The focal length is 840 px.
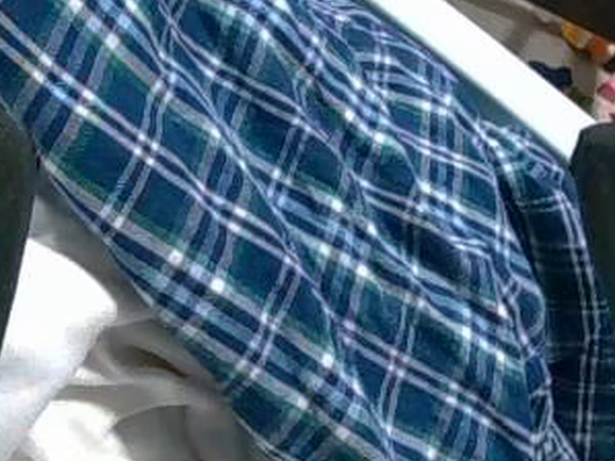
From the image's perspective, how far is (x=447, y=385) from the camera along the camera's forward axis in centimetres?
20.8

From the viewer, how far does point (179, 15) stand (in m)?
0.19

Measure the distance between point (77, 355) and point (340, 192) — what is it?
0.07m

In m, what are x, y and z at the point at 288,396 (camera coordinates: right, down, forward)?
(-0.004, 0.034, 0.180)

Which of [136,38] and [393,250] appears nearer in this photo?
[136,38]

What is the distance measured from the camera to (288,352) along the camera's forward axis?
181mm

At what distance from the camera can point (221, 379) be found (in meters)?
0.18

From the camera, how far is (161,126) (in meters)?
0.17

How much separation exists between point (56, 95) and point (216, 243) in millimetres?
44

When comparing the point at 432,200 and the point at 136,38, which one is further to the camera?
the point at 432,200

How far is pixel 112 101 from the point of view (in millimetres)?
166

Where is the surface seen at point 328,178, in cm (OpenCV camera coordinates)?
(0.5, -1.2, 19.5)

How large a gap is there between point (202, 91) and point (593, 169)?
0.350 feet

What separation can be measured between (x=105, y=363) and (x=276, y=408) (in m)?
0.04

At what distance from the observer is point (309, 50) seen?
0.657ft

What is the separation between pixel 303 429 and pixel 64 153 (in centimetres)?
7.5

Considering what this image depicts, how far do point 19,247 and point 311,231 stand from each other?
3.98 inches

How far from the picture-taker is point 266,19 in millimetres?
195

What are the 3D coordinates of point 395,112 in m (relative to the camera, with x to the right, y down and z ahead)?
(0.024, -0.033, 0.229)

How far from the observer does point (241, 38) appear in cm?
19.2
